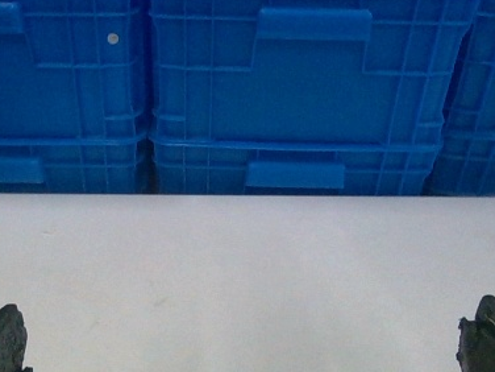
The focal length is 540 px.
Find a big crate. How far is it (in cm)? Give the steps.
Location: (338, 53)
Edges: (154, 43), (458, 46)
Span in the image = √((458 - 154)² + (46 - 43)²) = 304 px
Actual span ≈ 29.5 cm
Depth = focal length · actual span / span in the image = 540 · 29.5 / 304 = 52.4 cm
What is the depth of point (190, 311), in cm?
41.9
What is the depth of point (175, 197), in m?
0.57
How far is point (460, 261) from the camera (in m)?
0.48
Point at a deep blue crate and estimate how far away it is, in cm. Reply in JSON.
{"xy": [8, 41], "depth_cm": 50.0}
